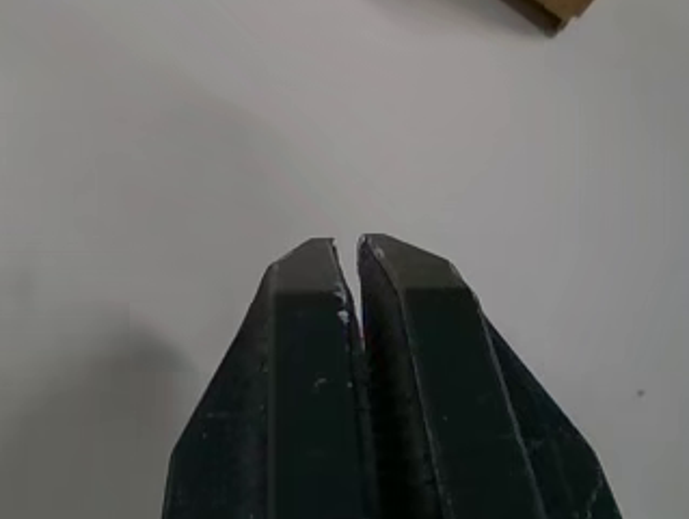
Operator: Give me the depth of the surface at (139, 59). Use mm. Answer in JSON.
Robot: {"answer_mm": 127}
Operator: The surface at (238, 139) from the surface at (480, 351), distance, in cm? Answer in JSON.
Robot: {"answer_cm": 6.8}
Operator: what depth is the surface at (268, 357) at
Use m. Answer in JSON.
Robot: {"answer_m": 0.070}
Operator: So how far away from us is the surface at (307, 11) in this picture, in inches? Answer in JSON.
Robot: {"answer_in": 5.9}
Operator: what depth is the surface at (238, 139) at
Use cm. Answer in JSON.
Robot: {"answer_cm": 12.8}
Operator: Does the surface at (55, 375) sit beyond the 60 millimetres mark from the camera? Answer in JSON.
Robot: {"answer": true}
